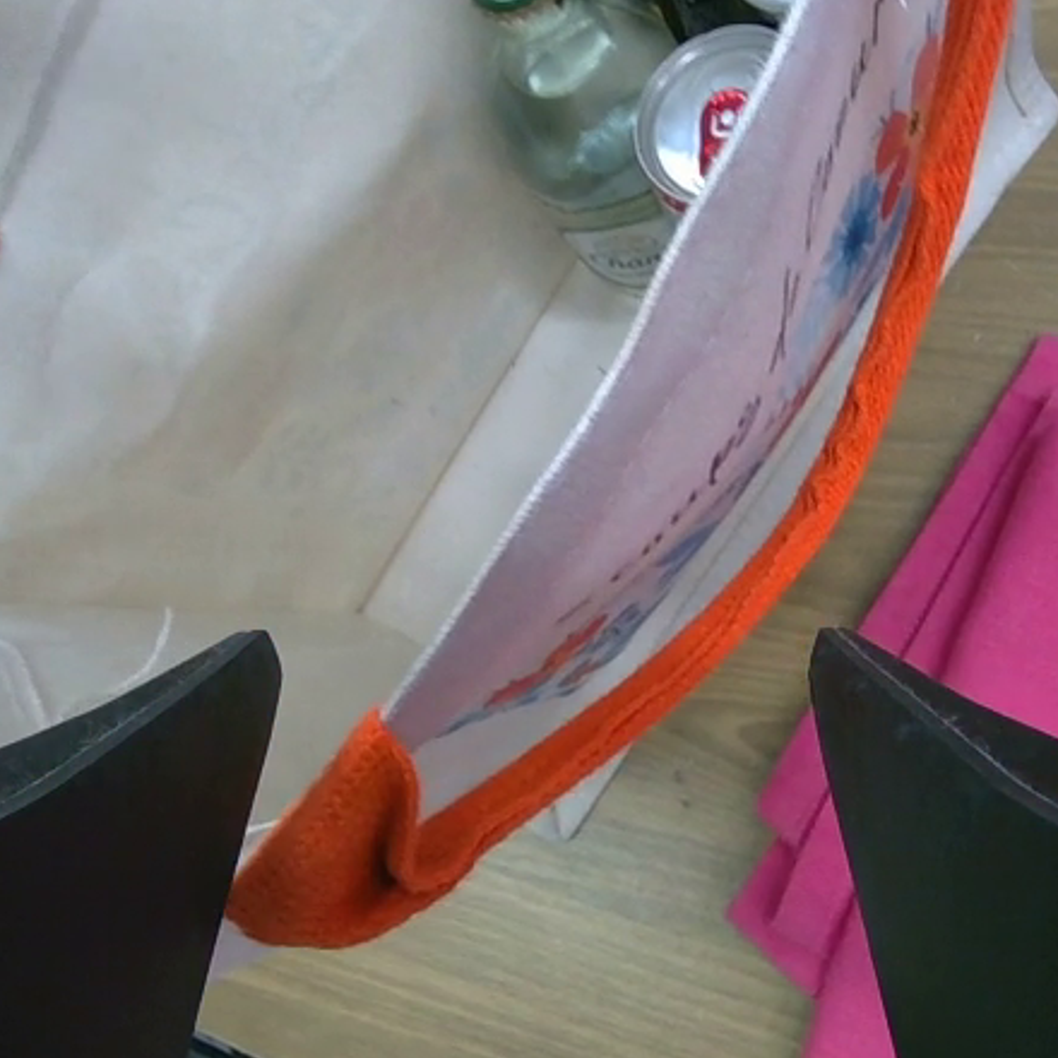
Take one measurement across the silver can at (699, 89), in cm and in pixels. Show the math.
Physical size ≈ 4.6 cm
Opposite edges: (652, 184), (731, 27)
Size in the image = √((731 - 652)² + (184 - 27)²) = 176 px
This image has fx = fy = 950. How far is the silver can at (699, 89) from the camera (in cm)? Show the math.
Distance = focal length × physical size / size in the image = 950 × 4.6 / 176 = 24.8 cm
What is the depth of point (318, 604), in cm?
37.8
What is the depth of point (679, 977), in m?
0.352
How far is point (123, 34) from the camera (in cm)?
22.5
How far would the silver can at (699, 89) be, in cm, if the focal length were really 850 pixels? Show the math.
Distance = focal length × physical size / size in the image = 850 × 4.6 / 176 = 22.2 cm
